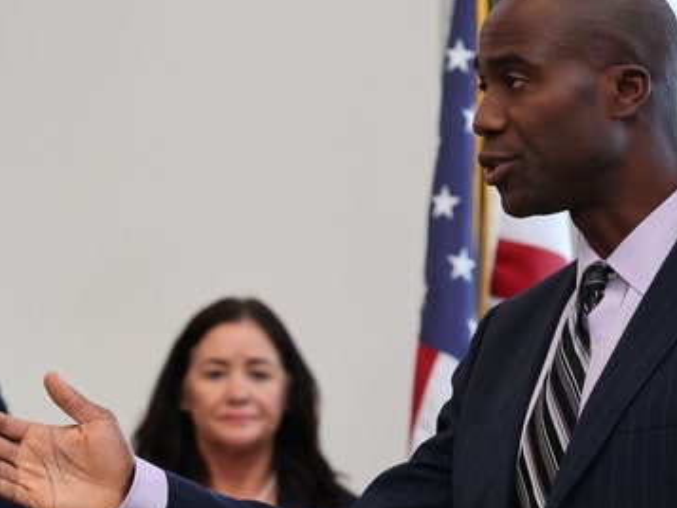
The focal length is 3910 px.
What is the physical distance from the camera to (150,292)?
38.6 ft

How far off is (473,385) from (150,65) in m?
6.66

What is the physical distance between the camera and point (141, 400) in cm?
1172

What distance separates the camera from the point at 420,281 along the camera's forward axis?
11195 mm

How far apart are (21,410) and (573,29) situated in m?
7.28

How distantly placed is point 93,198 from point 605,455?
7.43 metres

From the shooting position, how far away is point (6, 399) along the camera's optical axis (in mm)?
11861

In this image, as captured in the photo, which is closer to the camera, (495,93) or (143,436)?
(495,93)

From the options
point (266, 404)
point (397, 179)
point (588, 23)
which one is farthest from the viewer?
point (397, 179)

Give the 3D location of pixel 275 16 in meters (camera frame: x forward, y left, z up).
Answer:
(11.56, 0.19, 0.70)

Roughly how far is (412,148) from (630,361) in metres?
6.69

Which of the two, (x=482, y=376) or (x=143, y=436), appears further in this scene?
(x=143, y=436)

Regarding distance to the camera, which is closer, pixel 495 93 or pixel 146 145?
pixel 495 93

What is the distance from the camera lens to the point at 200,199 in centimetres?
1165

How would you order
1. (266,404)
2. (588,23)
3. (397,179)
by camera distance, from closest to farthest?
1. (588,23)
2. (266,404)
3. (397,179)

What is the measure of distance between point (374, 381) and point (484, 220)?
169cm

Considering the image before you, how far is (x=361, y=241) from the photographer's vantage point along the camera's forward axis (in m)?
11.3

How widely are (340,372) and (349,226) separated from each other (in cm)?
42

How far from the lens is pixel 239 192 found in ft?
37.9

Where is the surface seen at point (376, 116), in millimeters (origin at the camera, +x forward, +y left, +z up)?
(11329, -110, 398)

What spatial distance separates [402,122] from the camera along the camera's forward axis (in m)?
11.3

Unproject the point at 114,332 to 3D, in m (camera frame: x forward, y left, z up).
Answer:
(11.81, 0.68, -0.24)

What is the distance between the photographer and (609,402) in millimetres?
4521
